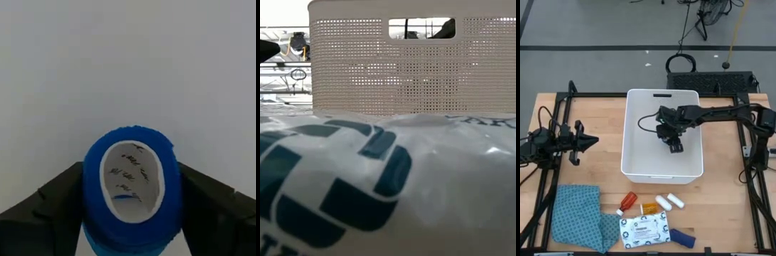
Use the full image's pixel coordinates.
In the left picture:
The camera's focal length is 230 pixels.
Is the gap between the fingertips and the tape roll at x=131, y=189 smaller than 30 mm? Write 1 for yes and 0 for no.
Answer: 1
